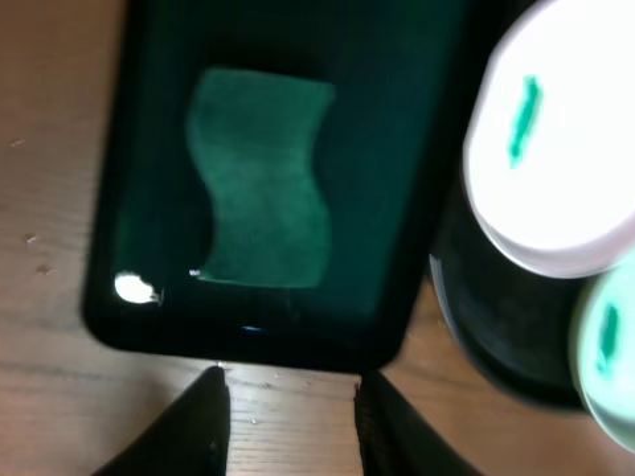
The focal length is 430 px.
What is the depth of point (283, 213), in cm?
23.7
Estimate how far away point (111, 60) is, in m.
0.224
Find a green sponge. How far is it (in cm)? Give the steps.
Pixel: (262, 179)
Edges: (255, 285), (262, 73)
Apparent span = sqrt((262 - 255)**2 + (285 - 73)**2) = 212 px
Real span ~ 11.3 cm
Distance = focal length * real span / apparent span = 430 * 11.3 / 212 = 22.9 cm
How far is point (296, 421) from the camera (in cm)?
30.8
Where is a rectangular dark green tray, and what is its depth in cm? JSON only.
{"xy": [111, 198], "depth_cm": 24.0}
